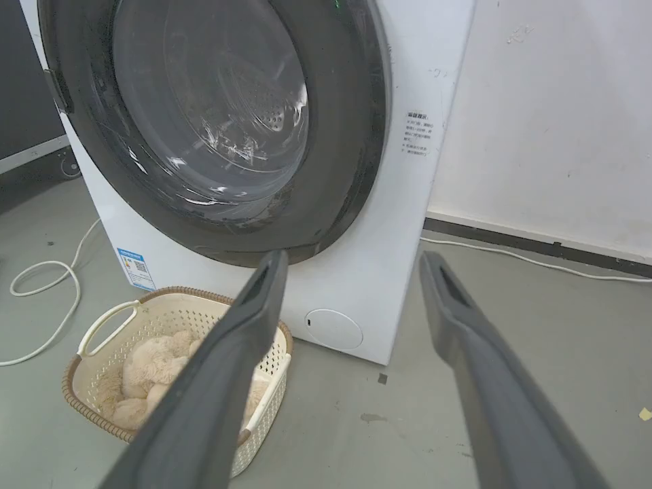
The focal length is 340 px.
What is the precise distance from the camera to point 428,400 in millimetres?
611

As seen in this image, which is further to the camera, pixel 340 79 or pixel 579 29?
pixel 579 29

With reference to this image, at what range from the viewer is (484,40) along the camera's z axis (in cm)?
70.9

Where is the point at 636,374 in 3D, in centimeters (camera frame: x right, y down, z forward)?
(64.7, 27.3, 64.0)

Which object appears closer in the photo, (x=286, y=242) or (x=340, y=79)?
(x=340, y=79)

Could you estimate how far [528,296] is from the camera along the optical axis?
0.819 meters

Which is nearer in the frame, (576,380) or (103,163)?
(103,163)

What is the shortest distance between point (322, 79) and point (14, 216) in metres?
1.230

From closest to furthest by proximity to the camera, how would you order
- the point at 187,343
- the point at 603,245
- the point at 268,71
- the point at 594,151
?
the point at 268,71, the point at 187,343, the point at 594,151, the point at 603,245

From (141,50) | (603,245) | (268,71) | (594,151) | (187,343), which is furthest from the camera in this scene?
(603,245)

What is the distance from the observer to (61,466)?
51.6 cm

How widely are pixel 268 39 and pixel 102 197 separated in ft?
1.463

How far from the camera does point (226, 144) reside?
522mm

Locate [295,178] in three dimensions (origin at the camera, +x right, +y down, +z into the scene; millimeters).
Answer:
(-38, -84, 426)

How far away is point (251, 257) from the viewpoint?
515 mm

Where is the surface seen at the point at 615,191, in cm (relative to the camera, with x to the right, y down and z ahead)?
(73.3, -13.3, 78.5)

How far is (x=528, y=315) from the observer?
0.772m

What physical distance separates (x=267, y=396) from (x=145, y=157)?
1.307ft

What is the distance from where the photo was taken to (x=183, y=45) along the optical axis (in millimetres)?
460

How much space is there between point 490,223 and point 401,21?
2.529 ft

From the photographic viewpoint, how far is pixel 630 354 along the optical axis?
2.226 feet

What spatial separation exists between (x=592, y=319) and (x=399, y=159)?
72.5 cm

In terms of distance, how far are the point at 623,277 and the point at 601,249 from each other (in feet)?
0.327
